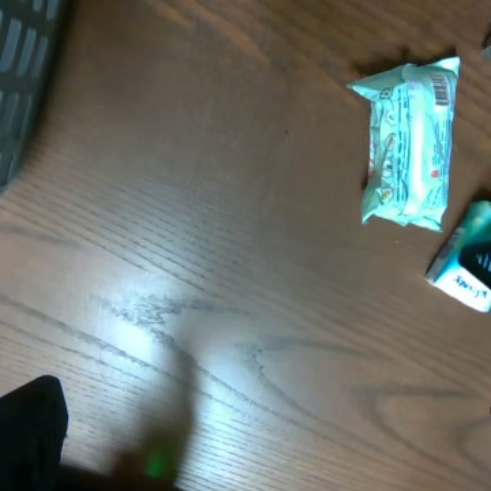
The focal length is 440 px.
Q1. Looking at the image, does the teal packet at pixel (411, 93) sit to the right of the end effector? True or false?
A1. True

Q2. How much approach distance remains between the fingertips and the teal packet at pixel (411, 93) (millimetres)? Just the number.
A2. 244

